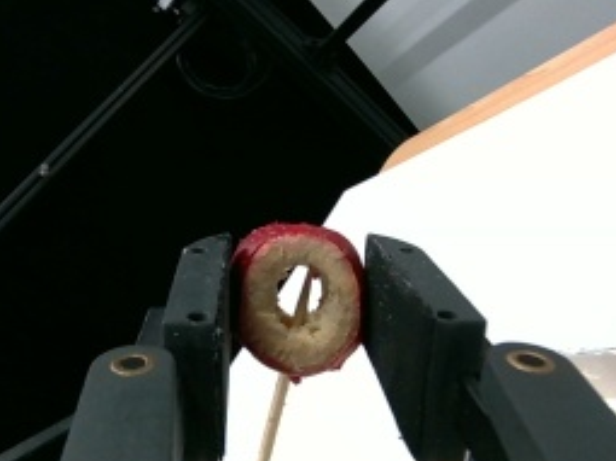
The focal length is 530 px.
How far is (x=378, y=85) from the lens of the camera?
5.171ft

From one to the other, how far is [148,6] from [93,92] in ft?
1.00

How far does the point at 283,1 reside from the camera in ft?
4.76

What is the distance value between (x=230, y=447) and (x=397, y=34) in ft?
5.14

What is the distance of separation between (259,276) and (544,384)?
49mm

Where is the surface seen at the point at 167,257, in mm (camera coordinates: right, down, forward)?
(-358, 68, 1306)

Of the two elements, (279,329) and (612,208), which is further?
(612,208)

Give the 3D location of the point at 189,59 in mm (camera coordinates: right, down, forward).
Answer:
(-328, -472, 1431)

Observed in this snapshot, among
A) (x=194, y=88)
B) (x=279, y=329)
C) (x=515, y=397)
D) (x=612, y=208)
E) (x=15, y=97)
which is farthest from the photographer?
(x=194, y=88)

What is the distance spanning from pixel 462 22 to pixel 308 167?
61.3cm

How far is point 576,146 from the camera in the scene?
31.4 cm

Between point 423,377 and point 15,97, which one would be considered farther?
point 15,97

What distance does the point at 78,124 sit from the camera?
122.8 centimetres

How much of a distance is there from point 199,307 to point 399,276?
33mm

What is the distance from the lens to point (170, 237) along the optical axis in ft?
4.33

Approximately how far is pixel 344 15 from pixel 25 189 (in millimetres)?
1083

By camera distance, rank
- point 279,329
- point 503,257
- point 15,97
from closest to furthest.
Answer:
point 279,329, point 503,257, point 15,97

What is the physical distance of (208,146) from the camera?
1.42 m

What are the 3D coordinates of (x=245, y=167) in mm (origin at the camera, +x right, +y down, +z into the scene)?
(-179, -175, 1465)

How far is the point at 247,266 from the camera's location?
96mm

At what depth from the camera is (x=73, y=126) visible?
1219 mm

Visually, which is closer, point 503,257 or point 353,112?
point 503,257

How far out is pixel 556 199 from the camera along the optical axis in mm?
292
